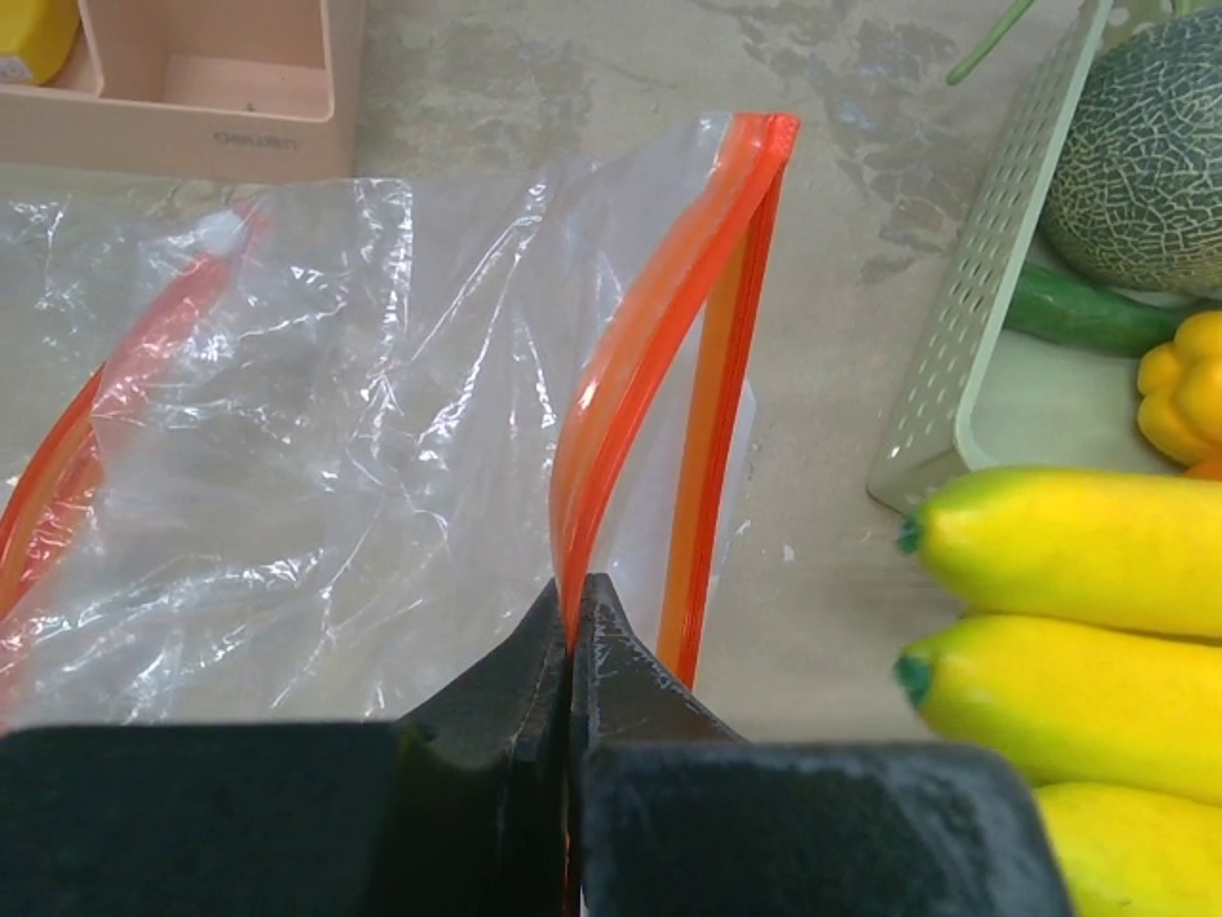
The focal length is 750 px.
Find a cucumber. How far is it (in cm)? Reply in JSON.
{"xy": [1062, 310], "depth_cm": 33.8}
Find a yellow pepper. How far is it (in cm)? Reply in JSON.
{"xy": [1180, 371], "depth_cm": 32.8}
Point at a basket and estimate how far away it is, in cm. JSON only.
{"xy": [995, 396], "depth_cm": 35.0}
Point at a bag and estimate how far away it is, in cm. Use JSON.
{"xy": [316, 486], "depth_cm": 31.4}
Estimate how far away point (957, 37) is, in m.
0.41
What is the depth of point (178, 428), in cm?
30.3
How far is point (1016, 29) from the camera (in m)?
0.42
